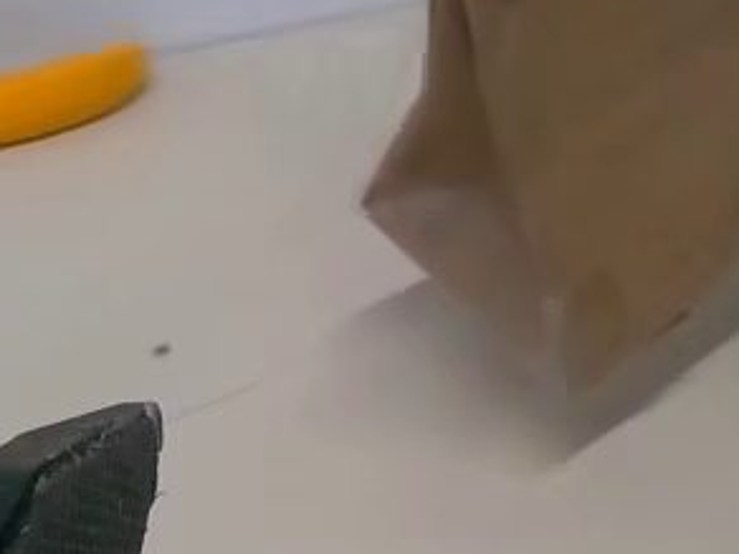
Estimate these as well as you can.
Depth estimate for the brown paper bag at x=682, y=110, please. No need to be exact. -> About 11 in
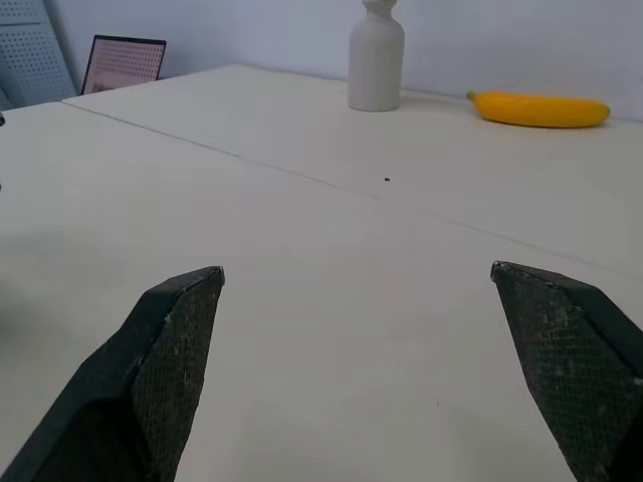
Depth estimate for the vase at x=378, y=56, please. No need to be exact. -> About 22 in
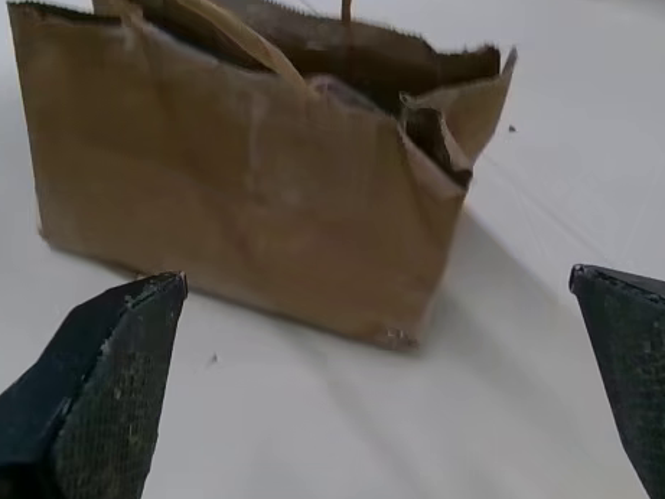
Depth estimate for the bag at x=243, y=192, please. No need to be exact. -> About 9 in
